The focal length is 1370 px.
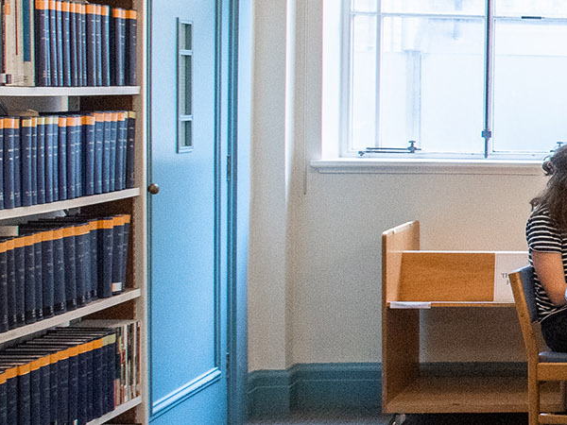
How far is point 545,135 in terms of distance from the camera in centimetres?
593

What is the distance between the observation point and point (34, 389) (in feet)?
11.8

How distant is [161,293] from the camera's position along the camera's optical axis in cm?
460

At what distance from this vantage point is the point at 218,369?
17.6 ft

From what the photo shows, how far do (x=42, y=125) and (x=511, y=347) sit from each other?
2.89 metres

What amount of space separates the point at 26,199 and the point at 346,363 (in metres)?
2.68

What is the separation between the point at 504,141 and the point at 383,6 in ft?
2.60

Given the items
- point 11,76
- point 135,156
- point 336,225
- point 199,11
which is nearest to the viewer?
point 11,76

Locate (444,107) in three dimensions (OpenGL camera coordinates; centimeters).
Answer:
(71, 46, -597)

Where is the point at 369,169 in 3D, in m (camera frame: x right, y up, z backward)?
(0.37, 0.18, -5.79)

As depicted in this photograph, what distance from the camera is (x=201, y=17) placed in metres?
4.95

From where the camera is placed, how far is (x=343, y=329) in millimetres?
5931

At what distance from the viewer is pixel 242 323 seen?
5.65 m

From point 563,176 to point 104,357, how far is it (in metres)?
1.69

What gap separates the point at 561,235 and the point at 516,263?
38.1 inches

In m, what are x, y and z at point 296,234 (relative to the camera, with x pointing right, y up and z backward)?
(0.06, -0.09, -5.84)

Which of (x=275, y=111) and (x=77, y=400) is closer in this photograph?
(x=77, y=400)

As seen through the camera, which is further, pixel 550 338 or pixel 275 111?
pixel 275 111

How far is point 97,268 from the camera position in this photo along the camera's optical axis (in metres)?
3.94

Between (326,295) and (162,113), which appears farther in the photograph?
(326,295)

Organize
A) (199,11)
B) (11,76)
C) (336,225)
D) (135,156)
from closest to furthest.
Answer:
1. (11,76)
2. (135,156)
3. (199,11)
4. (336,225)

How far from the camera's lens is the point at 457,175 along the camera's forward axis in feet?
19.0

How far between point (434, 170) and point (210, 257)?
114cm
